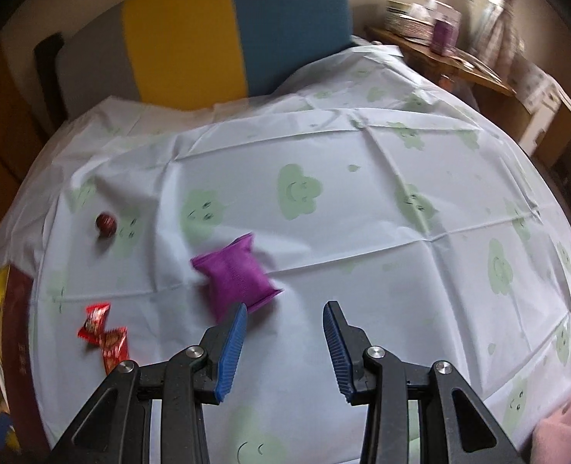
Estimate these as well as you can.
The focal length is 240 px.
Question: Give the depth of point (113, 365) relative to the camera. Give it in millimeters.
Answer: ~132 millimetres

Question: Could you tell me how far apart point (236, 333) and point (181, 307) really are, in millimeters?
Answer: ~107 millimetres

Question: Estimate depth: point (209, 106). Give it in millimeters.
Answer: ~688 millimetres

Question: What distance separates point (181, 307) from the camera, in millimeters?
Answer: ~175 millimetres

